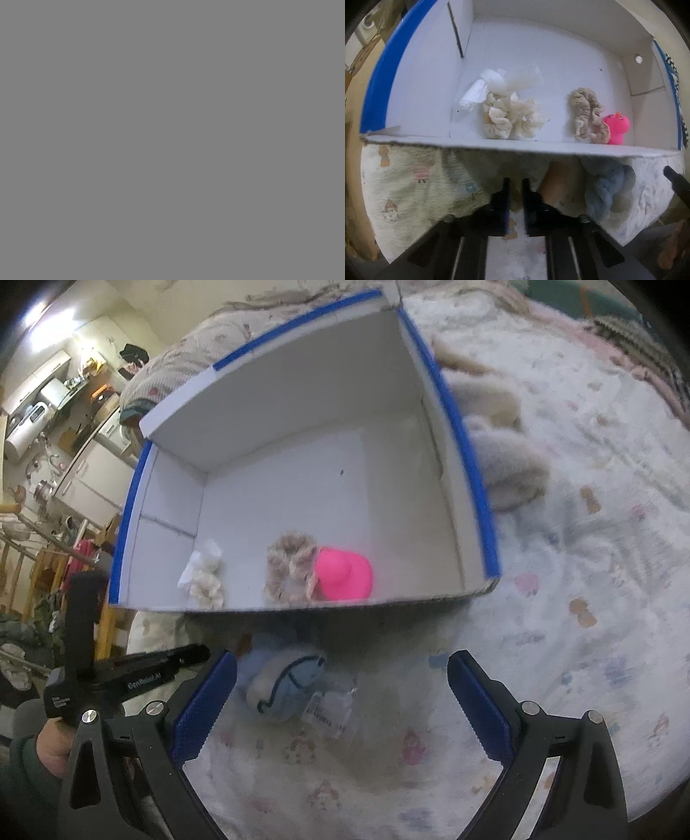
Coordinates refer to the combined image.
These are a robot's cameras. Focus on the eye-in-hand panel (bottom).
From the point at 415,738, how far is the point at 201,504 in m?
0.390

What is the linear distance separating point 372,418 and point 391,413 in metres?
0.021

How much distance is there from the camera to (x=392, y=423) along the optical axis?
0.241 m

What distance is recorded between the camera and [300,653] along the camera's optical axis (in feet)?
0.556

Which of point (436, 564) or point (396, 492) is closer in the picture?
point (436, 564)

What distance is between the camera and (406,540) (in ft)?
0.709

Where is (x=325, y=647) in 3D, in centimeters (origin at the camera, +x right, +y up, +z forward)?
(-1.5, -5.7, 21.9)

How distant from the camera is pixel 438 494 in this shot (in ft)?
0.694

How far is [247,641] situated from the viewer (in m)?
0.249

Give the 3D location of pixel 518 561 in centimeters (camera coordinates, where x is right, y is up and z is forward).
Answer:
(14.6, 1.4, 18.5)

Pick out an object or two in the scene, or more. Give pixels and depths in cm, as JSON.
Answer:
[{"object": "white box", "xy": [302, 487], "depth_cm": 26.8}, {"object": "blue soft toy", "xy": [285, 685], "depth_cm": 16.1}, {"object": "printed bedspread", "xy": [560, 581], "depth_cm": 16.2}]

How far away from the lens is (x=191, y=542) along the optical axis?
0.325 m

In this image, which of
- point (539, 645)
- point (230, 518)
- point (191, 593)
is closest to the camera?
point (539, 645)

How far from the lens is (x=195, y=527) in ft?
1.083

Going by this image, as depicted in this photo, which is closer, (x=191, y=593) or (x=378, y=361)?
(x=378, y=361)

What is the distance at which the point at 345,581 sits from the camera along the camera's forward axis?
7.96 inches

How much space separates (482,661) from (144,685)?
0.821 ft

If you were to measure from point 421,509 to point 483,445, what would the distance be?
0.078m
